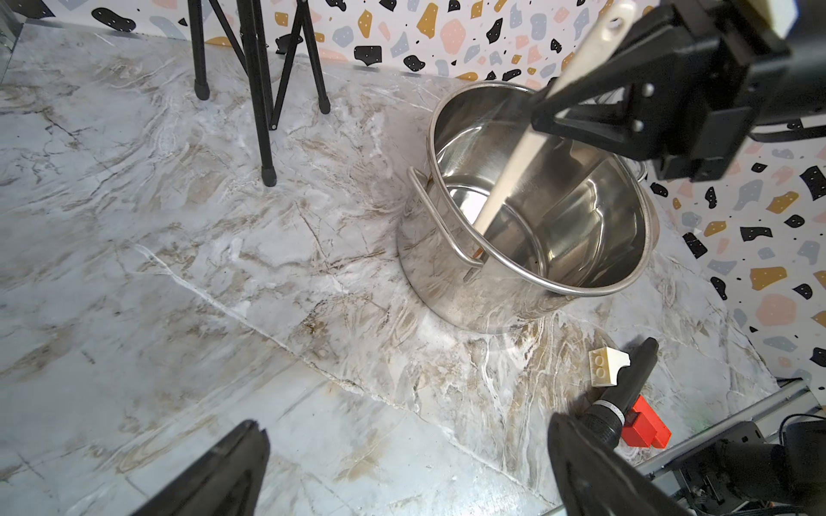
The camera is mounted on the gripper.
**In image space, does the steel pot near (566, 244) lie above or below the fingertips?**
Above

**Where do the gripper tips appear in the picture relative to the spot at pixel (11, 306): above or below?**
Below

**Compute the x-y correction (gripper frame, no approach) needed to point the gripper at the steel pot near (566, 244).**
23.5 centimetres to the right, 7.6 centimetres down

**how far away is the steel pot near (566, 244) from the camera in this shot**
43.0 centimetres

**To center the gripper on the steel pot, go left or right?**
Right

